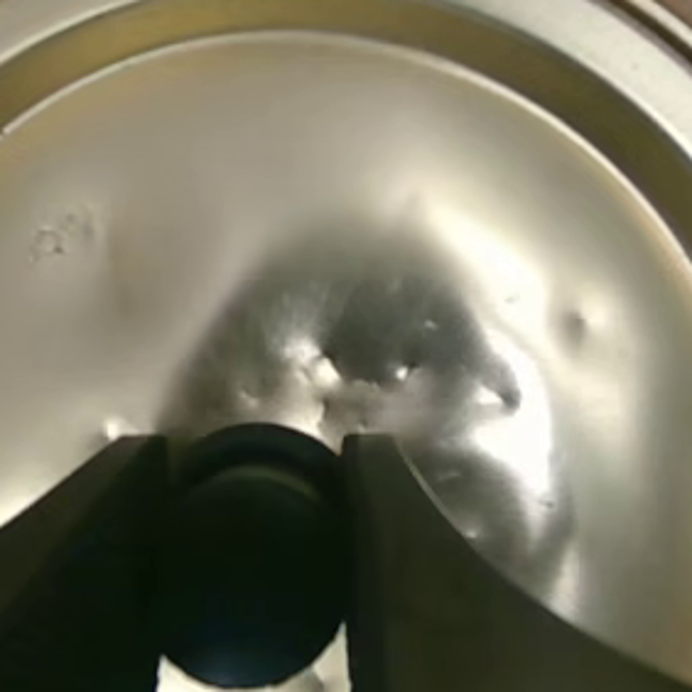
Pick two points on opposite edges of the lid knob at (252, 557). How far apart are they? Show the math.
Real size ≈ 3.2 cm
Edges: (252, 425), (252, 688)
Apparent size = 688 - 425 = 263 px
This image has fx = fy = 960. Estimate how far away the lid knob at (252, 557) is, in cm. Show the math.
Depth = focal length * real size / apparent size = 960 * 3.2 / 263 = 11.7 cm
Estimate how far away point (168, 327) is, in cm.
14.1
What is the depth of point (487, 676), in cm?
6.6
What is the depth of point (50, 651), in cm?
8.5
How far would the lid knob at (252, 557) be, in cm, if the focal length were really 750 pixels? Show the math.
Depth = focal length * real size / apparent size = 750 * 3.2 / 263 = 9.1 cm
